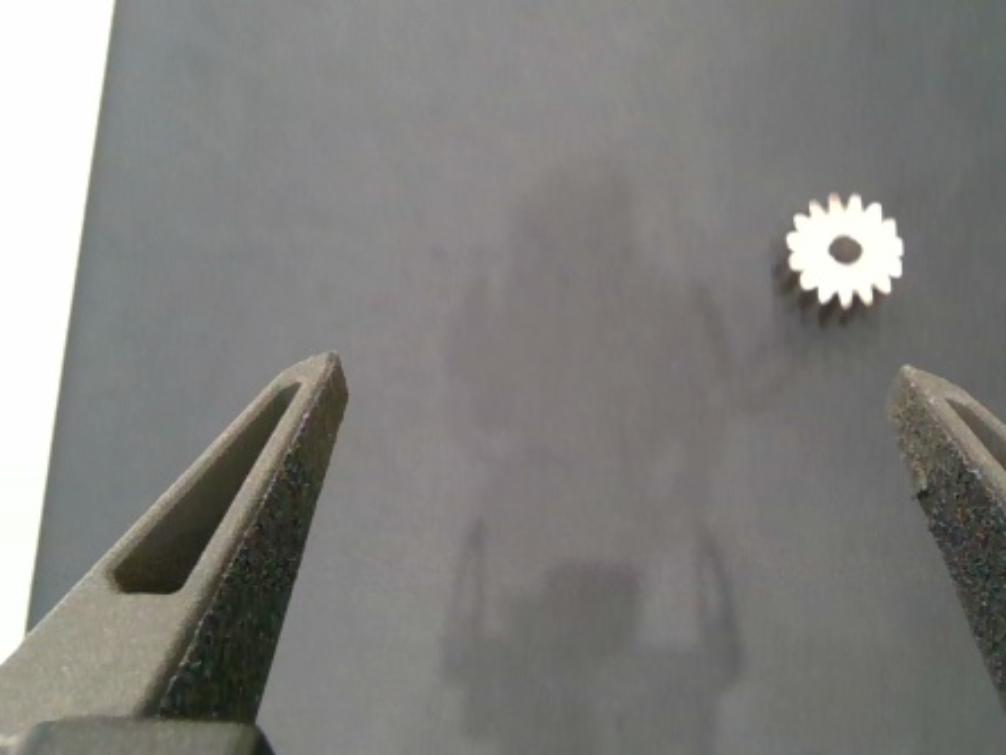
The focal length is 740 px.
(1) 6 centimetres of clearance, enough for the pale silver blunt-toothed larger gear? Write 1 for yes and 0 for no.
Solution: 1
(2) If I'm looking through this camera, how far away is the pale silver blunt-toothed larger gear, in centimetres? Just the number.
Solution: 32.7
